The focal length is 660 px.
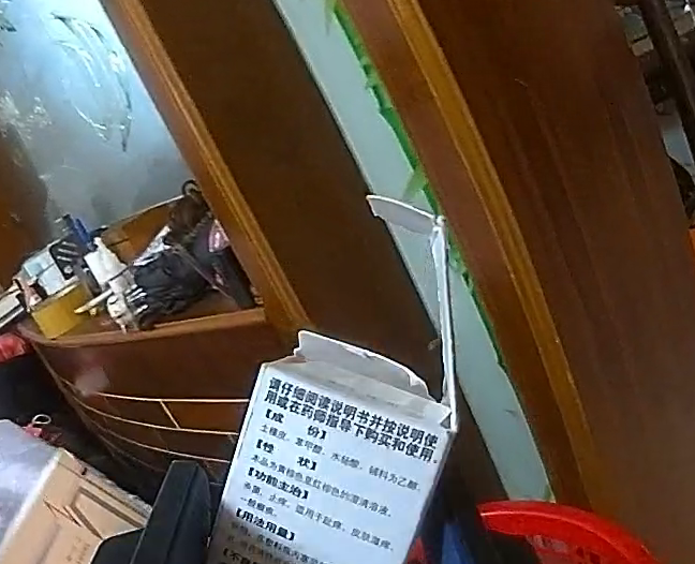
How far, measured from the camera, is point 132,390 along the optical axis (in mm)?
925

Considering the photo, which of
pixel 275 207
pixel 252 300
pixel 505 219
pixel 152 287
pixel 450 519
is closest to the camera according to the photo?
pixel 450 519

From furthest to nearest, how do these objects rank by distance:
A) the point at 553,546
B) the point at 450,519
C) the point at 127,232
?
the point at 127,232, the point at 553,546, the point at 450,519

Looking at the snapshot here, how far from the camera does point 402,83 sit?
370mm

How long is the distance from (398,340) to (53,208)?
960 millimetres

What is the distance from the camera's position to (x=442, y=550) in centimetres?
9.6

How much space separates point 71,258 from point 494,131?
91.8cm

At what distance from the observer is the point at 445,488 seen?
10.3cm

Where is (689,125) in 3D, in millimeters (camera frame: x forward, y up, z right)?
(660, 178, 387)

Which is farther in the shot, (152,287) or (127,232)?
(127,232)

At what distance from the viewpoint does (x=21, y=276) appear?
1.232 metres

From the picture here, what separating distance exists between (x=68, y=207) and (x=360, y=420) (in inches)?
50.91

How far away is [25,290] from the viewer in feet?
4.059

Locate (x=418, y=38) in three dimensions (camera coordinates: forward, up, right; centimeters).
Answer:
(34.6, 13.5, 4.0)

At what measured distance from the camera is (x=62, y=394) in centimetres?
163.6

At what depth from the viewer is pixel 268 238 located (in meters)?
0.579

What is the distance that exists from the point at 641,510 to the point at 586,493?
0.318 ft

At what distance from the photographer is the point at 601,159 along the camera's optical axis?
0.468 metres

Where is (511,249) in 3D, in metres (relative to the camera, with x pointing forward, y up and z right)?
(0.389, 0.020, 0.099)

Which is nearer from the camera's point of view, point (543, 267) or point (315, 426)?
point (315, 426)

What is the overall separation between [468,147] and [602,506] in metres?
0.294

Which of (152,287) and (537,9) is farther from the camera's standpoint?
(152,287)

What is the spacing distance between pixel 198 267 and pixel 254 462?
2.114ft
